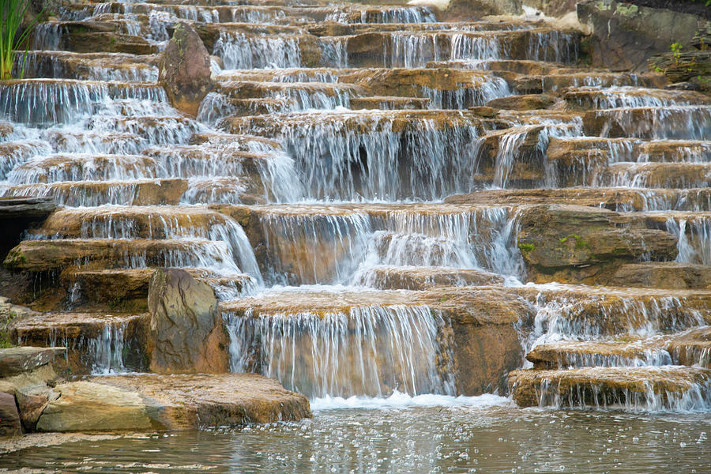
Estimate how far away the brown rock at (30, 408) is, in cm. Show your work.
Edges: (29, 391), (29, 432)
True size ≈ 29.1 cm
Size in pixels = 432 - 391 = 41 px
Focal length ≈ 1620 px
Distance from the camera = focal length · true size / size in pixels = 1620 · 29.1 / 41 = 1149.8 cm
